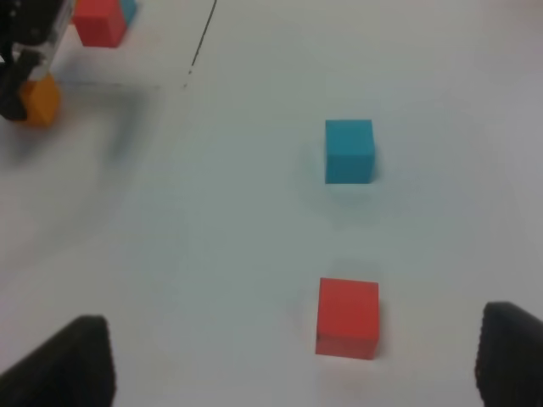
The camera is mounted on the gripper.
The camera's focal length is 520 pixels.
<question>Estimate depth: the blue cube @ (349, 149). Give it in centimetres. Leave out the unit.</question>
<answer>42.6</answer>
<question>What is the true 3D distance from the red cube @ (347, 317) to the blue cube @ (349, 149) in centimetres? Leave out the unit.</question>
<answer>15.1</answer>
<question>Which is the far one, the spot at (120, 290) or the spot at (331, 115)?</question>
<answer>spot at (331, 115)</answer>
